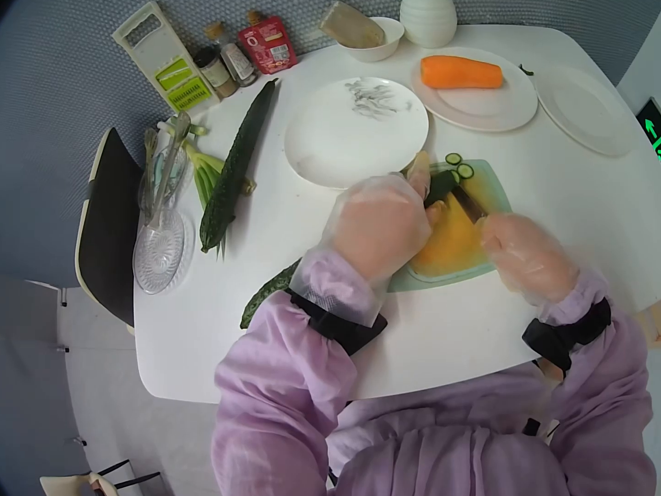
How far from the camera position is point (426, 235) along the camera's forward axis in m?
0.265

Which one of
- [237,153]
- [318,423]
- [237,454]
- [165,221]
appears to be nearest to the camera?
[237,454]

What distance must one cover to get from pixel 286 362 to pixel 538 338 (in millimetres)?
242

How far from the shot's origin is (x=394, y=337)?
29.0 cm

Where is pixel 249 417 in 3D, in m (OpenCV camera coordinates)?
(-0.080, 0.156, 0.223)

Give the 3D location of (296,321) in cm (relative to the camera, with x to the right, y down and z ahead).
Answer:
(-3.0, 6.2, 23.6)

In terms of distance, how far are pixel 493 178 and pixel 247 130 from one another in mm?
369

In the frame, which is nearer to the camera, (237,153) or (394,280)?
(394,280)

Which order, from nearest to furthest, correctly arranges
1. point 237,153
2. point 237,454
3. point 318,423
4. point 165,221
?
point 237,454 → point 318,423 → point 237,153 → point 165,221

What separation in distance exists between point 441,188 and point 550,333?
0.638 feet

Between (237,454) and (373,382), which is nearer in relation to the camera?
(237,454)

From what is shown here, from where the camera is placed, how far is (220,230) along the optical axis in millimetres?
358

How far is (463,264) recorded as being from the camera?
286 millimetres

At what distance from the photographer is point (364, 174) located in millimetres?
349

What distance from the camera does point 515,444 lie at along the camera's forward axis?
190 mm

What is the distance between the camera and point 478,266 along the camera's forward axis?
28.1 centimetres

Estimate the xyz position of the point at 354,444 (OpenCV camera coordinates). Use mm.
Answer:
(28, 318, 381)

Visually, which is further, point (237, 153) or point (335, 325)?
point (237, 153)

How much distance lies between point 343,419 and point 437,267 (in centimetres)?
31.1

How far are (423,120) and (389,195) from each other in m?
0.154

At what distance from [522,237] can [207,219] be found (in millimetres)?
366

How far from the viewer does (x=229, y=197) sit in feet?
1.216

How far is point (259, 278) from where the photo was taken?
1.224 feet
